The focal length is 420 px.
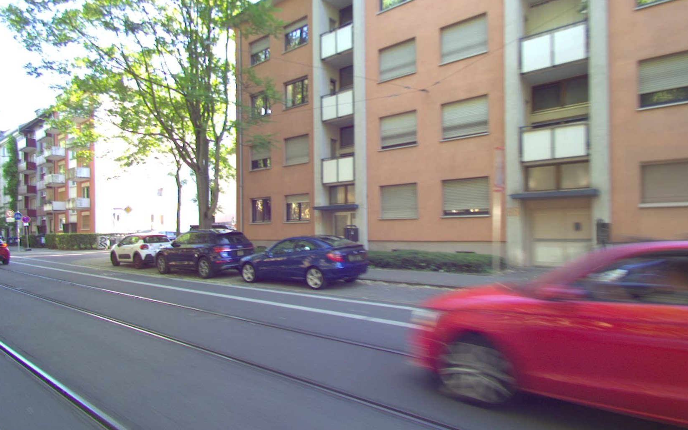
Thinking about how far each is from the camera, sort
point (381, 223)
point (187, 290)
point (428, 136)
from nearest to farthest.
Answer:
point (187, 290)
point (428, 136)
point (381, 223)

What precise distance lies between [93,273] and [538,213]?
16.7 meters

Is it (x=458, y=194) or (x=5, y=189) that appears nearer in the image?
(x=458, y=194)

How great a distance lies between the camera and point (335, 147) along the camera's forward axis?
20.9m

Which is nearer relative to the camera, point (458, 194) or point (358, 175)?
point (458, 194)

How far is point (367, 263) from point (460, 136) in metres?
7.22

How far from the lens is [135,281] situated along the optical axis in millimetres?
13242

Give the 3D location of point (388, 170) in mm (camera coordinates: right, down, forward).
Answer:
(1843, -1787, 17610)

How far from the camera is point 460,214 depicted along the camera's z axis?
15841 millimetres

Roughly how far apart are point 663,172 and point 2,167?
246ft

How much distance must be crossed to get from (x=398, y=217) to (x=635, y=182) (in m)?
7.90

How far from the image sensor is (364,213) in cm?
1808

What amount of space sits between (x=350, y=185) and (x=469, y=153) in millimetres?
5624

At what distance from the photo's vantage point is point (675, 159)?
1215cm

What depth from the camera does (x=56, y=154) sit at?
40.9 meters

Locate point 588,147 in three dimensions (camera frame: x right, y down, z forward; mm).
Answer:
(7331, -1946, 13045)

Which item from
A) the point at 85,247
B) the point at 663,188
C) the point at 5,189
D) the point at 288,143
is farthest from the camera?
the point at 5,189

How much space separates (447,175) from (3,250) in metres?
20.4

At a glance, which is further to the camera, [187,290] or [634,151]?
[634,151]

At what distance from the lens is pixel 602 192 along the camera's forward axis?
1280cm

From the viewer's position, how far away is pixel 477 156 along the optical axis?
50.3 feet

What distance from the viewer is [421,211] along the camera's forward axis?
54.6ft

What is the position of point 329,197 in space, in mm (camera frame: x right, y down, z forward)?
(-712, -786, 20048)
